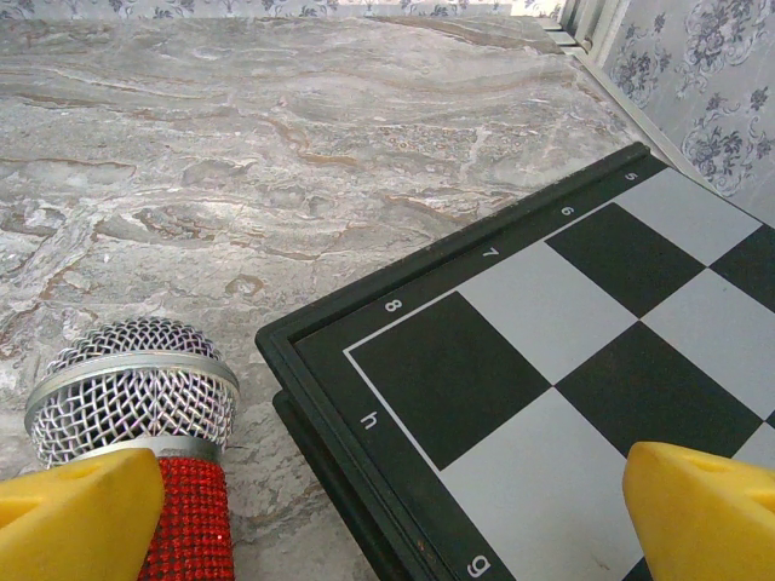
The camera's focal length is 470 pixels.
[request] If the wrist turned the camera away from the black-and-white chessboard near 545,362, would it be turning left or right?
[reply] Left.
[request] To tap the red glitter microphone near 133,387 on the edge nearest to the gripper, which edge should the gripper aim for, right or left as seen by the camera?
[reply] Right.
